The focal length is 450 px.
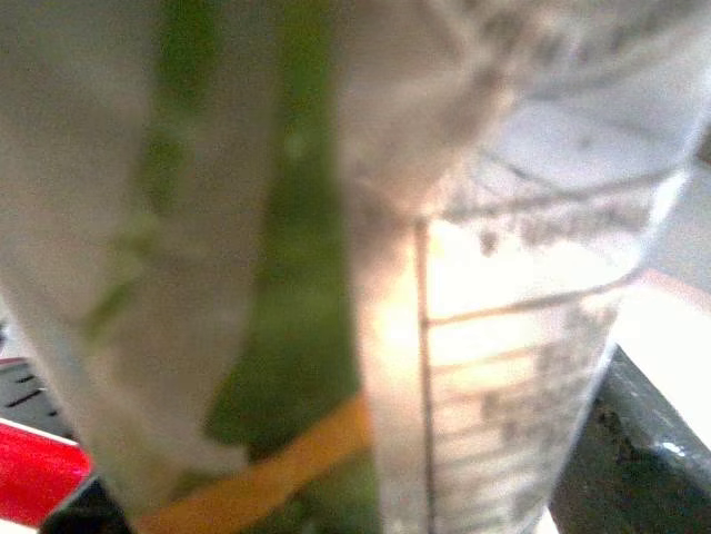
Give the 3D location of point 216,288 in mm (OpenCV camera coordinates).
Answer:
(-19, 4, 61)

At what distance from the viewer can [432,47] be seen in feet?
0.234

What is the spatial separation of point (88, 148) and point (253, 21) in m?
0.029

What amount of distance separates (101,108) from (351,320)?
0.046m

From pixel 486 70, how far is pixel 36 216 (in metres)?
0.078

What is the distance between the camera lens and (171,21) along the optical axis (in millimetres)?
62

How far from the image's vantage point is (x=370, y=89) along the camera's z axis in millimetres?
66

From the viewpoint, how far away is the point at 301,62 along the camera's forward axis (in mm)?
64

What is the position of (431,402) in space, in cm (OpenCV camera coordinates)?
(1.0, 1.9, 6.1)

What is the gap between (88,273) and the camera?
6.3cm

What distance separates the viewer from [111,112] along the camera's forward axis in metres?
0.063

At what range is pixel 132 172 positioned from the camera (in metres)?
0.062

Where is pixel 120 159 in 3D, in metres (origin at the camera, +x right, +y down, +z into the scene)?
(-0.033, -0.014, 0.062)

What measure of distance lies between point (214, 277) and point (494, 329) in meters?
0.039

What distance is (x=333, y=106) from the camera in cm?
6.5

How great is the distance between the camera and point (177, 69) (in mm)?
62

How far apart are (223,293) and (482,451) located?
42 millimetres
